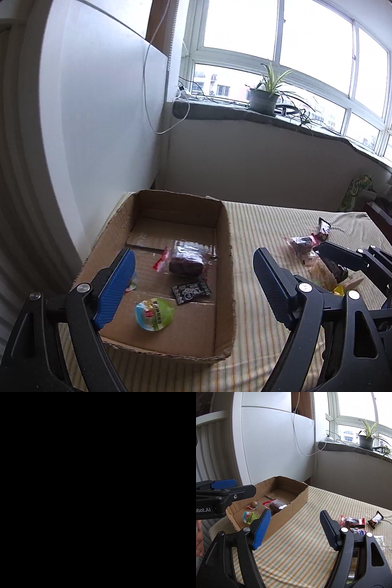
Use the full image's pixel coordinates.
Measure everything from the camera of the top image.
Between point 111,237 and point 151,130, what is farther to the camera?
point 151,130

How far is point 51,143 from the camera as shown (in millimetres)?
150

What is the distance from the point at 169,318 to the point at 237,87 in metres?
1.56

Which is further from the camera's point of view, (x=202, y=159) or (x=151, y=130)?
(x=202, y=159)

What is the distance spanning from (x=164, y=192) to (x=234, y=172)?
22.57 inches

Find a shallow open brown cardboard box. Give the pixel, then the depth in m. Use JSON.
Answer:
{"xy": [226, 241], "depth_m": 0.256}

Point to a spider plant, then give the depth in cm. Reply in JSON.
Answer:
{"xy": [271, 84], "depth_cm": 70.3}

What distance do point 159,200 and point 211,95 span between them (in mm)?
1319

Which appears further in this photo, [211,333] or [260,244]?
[260,244]

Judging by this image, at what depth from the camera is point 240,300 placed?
0.744 feet

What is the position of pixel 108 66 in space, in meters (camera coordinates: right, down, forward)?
(-0.146, -0.220, 0.232)

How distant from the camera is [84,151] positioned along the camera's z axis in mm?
234

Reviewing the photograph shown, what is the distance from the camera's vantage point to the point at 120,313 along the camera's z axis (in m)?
0.18

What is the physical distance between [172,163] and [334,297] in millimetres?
826

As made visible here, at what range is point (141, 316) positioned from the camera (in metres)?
0.17

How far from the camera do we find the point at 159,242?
11.89 inches

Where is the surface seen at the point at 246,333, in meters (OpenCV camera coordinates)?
(0.065, 0.175, 0.184)

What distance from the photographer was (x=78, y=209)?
0.769 feet

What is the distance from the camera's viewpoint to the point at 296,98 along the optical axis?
66.7cm
